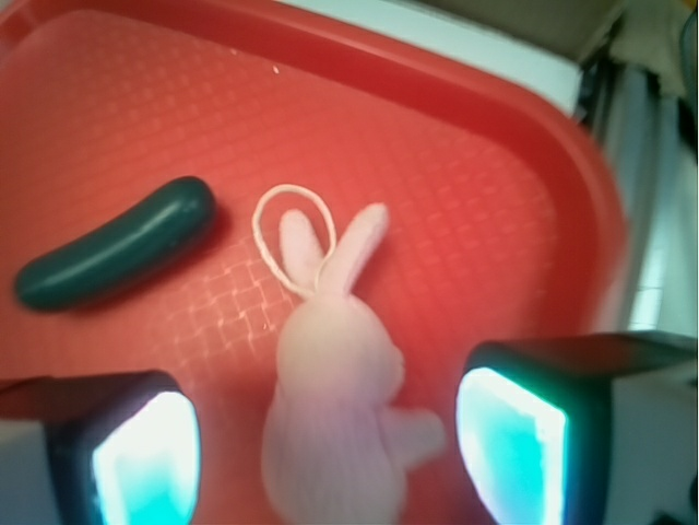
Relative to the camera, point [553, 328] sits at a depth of 12.3 cm.
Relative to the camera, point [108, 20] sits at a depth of 15.4 cm.
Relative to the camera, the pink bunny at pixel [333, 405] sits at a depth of 9.0 cm.
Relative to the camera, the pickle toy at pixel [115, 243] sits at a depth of 11.2 cm.
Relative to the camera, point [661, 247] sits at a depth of 12.8 cm.
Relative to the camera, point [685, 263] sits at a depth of 13.5 cm.
